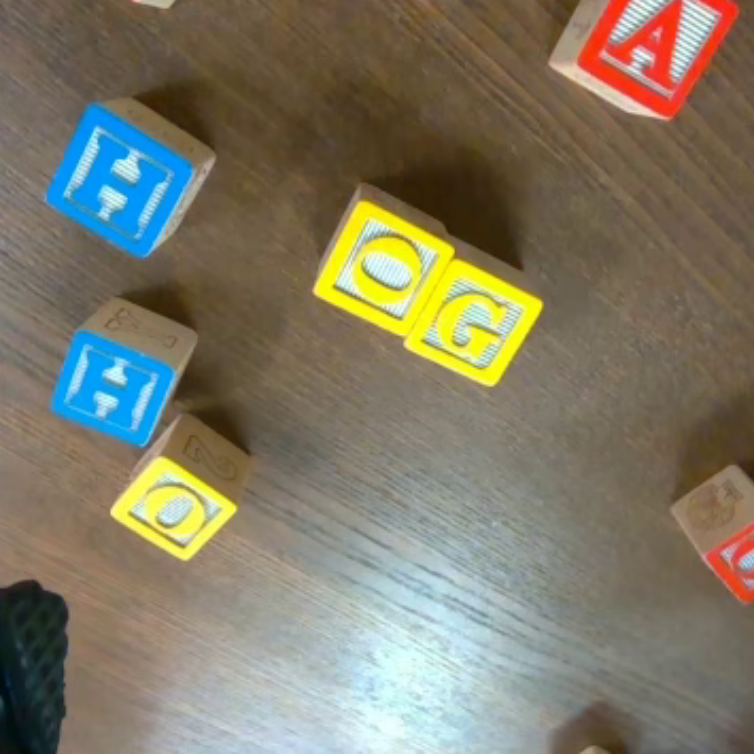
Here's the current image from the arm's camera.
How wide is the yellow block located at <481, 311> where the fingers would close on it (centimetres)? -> 3.1
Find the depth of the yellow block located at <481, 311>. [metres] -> 0.199
